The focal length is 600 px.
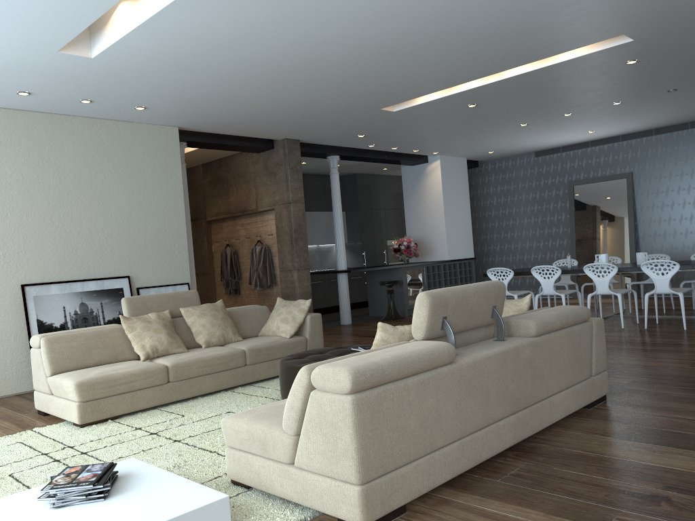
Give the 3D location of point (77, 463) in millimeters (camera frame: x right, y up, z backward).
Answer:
(-1657, -1248, -3696)

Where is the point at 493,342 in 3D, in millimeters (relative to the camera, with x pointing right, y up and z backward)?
(857, -479, -3528)

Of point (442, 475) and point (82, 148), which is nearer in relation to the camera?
point (442, 475)

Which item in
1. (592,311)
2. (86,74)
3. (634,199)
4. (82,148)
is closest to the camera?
(86,74)

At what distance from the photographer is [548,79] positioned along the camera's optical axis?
686 centimetres

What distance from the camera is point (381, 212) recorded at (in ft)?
45.5

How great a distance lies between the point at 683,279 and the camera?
10479mm

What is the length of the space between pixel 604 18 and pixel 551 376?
10.6ft

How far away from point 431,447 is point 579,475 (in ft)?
2.55

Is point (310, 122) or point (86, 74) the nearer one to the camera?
point (86, 74)

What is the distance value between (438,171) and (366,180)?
224 cm

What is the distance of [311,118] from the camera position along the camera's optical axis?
25.8 feet

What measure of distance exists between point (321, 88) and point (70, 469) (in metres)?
4.77

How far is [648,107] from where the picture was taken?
8844mm

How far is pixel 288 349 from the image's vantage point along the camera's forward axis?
236 inches

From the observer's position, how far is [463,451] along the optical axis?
297cm

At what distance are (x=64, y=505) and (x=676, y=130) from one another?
11110 mm

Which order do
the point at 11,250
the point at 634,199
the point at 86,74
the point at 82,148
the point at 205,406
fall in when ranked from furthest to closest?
1. the point at 634,199
2. the point at 82,148
3. the point at 11,250
4. the point at 86,74
5. the point at 205,406

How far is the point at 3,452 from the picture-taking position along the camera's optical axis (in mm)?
4071

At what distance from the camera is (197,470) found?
11.1 ft

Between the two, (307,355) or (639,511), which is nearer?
(639,511)

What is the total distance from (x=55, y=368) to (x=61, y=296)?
1857mm

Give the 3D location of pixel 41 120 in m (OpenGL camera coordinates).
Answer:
(-3.34, 1.53, -6.56)
